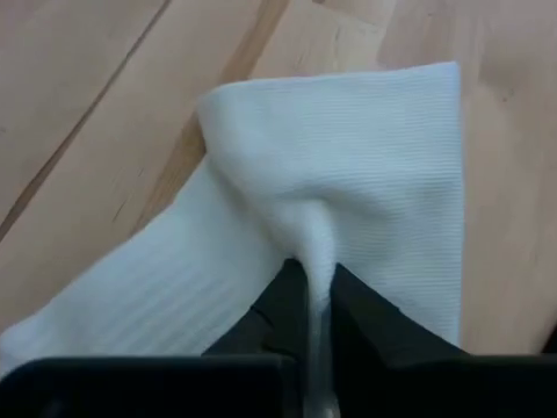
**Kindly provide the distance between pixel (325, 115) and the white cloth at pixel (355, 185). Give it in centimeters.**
They're about 2.8 cm apart.

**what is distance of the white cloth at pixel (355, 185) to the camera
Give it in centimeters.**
About 11.8 cm.

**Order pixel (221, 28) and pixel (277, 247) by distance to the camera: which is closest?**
Pixel (277, 247) is closer.

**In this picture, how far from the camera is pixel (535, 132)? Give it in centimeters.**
It's roughly 14.5 cm from the lens.

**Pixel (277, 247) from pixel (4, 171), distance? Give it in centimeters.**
About 9.6 cm apart.

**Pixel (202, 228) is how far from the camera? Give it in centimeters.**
12.7 cm, roughly.

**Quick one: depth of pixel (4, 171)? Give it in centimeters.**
The camera is 12.5 cm from pixel (4, 171).

